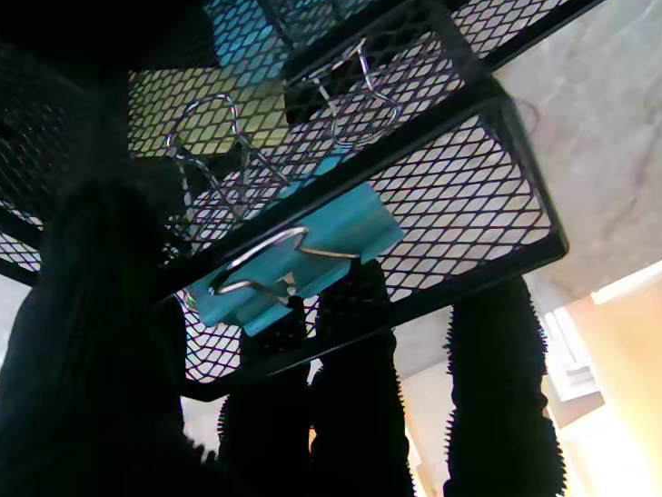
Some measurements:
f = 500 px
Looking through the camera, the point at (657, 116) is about 0.26 meters away.
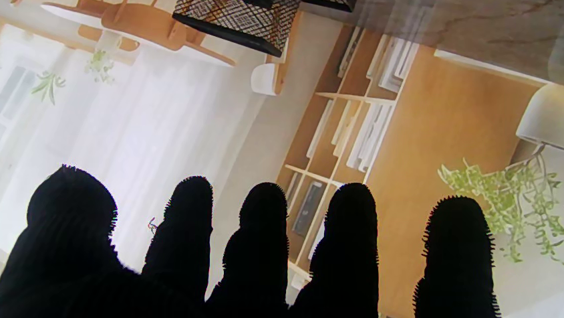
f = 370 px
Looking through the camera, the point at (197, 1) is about 0.33 meters away.
